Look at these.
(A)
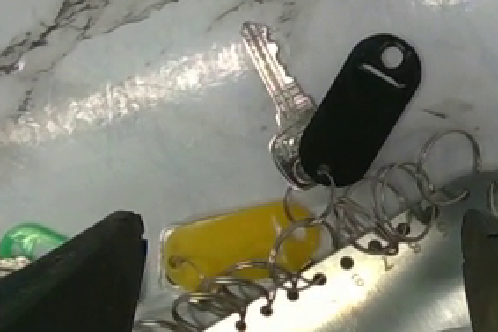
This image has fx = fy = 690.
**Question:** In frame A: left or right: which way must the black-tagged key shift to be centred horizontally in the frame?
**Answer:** left

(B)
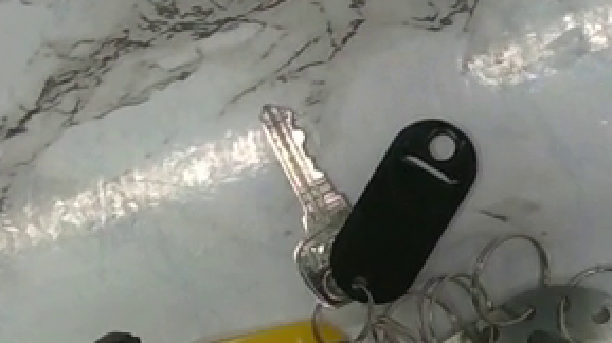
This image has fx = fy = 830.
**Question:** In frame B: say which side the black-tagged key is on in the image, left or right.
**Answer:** right

